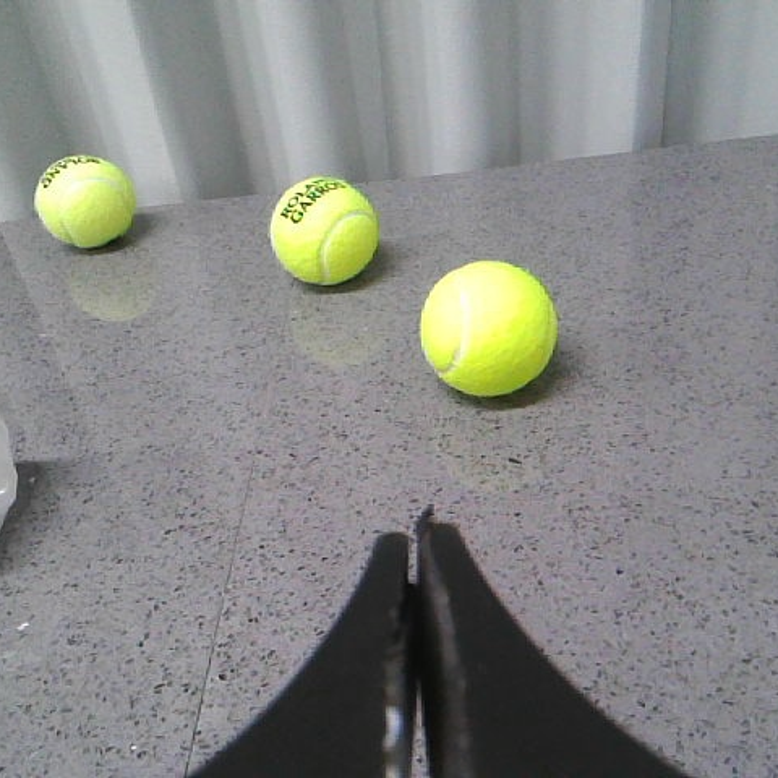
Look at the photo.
I'm trying to figure out the layout here. Is the plain yellow-green ball located at (x=490, y=315) on the left or the right of the Wilson tennis ball located at (x=323, y=230) in the photo? Answer: Right
Is the plain yellow-green ball located at (x=490, y=315) broader than 1 in? (yes/no) Answer: Yes
Would the robot find the Wilson tennis ball located at (x=323, y=230) too wide for its fingers, which open to 4.8 in? (yes/no) Answer: No
